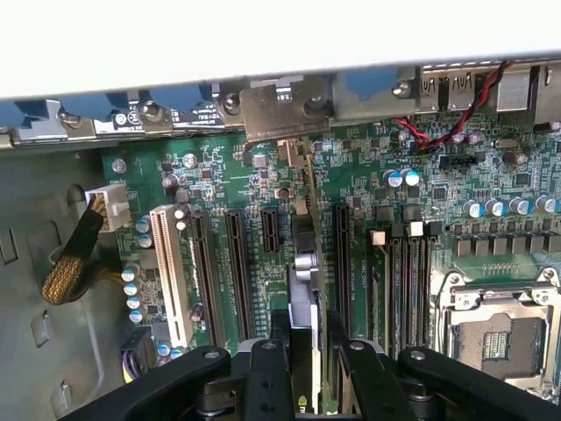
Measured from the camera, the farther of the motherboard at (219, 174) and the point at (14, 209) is the motherboard at (219, 174).
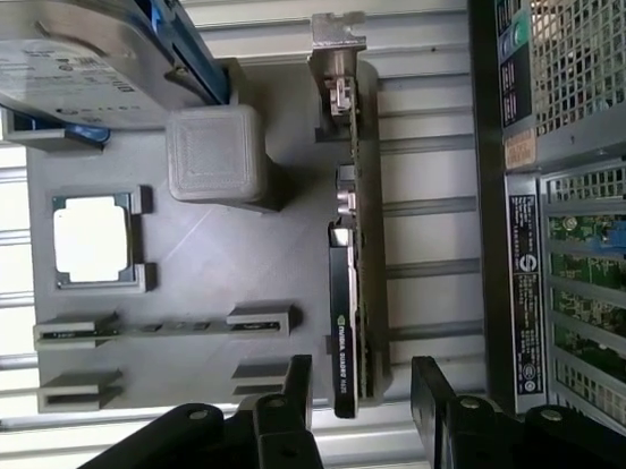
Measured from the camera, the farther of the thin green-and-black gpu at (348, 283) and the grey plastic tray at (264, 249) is the grey plastic tray.
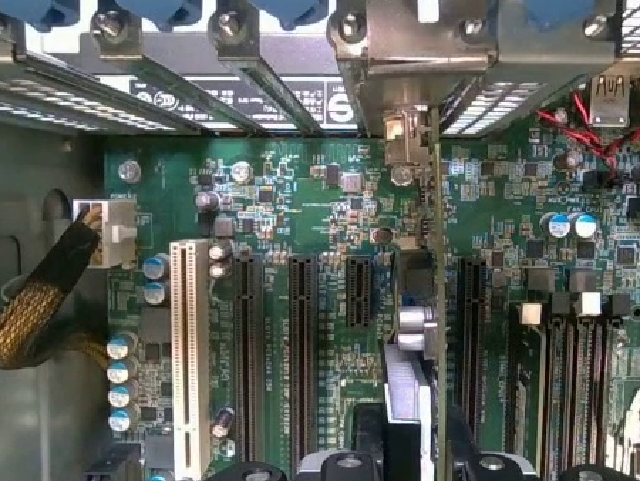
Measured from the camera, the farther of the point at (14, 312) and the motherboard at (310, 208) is the motherboard at (310, 208).
